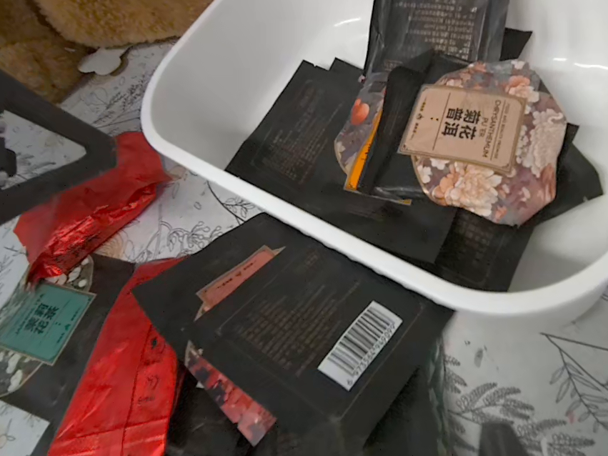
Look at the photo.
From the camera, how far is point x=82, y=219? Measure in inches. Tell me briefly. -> The distance from the camera to point x=82, y=219 is 12 in.
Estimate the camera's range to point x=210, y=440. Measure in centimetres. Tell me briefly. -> Point x=210, y=440 has a depth from the camera of 21 cm.
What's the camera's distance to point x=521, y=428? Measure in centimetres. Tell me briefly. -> The estimated depth of point x=521, y=428 from the camera is 17 cm.
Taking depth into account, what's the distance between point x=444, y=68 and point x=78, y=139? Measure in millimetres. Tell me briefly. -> The real-world distance between point x=444, y=68 and point x=78, y=139 is approximately 184 mm.
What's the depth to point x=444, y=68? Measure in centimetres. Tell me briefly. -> From the lens, point x=444, y=68 is about 22 cm away.
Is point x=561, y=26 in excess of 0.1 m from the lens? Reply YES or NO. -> YES
